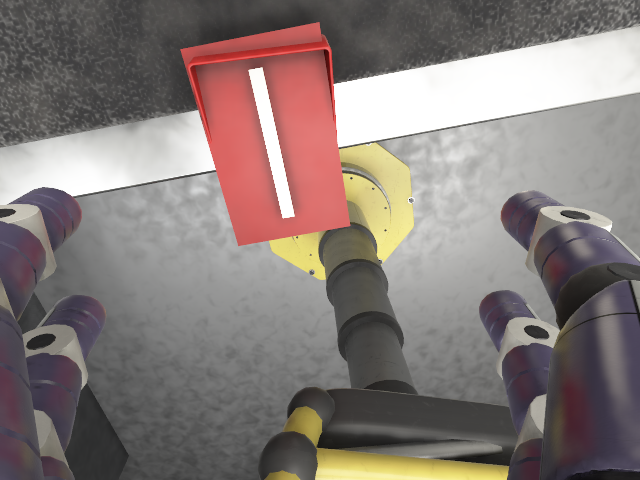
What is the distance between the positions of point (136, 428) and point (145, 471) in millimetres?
327

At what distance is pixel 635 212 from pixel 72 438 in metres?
2.517

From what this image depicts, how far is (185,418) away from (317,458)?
1825 millimetres

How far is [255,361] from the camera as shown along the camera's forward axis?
1.754m

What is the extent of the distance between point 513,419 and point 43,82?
536 millimetres

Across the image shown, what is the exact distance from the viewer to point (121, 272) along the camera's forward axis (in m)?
1.534

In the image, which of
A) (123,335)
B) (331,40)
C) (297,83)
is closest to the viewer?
(297,83)

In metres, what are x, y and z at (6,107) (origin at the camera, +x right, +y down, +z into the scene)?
(-0.359, -0.152, 0.434)

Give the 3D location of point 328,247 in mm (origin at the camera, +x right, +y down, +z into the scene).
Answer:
(23, 21, 1039)

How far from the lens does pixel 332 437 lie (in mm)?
393

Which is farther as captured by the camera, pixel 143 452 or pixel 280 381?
pixel 143 452

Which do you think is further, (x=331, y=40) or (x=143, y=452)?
(x=143, y=452)

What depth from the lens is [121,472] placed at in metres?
1.893

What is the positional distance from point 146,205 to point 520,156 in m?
1.408

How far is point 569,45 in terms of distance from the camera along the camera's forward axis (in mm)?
453

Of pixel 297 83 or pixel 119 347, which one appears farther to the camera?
pixel 119 347

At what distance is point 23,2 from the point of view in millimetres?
394

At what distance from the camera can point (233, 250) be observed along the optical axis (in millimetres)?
1515

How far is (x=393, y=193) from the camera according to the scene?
139.7 centimetres

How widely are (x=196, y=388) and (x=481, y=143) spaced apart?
164.1 cm

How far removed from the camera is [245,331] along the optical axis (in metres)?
1.681

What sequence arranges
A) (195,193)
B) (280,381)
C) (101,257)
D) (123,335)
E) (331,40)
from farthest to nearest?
(280,381) → (123,335) → (101,257) → (195,193) → (331,40)

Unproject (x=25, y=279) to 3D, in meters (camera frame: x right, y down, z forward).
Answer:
(-0.094, 0.013, 0.120)
